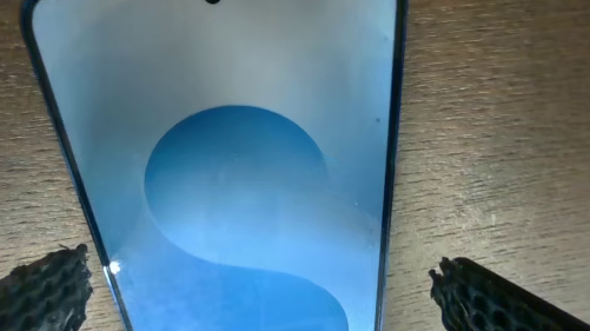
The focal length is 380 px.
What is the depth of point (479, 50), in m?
0.094
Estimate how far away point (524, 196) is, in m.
0.113
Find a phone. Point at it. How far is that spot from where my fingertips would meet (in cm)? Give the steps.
Where the fingertips would meet: pixel (266, 275), depth ≈ 9.5 cm
Phone: pixel (218, 68), depth ≈ 8.3 cm
Ahead = object depth − fingertip depth = 8.3 − 9.5 = -1.2 cm
Right of the fingertips ≈ -1.0 cm
Down from the fingertips ≈ -4.9 cm
Distance = √(ahead² + right² + down²) = √((-1.2)² + (-1.0)² + (-4.9)²) = 5.1 cm
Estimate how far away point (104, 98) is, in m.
0.084
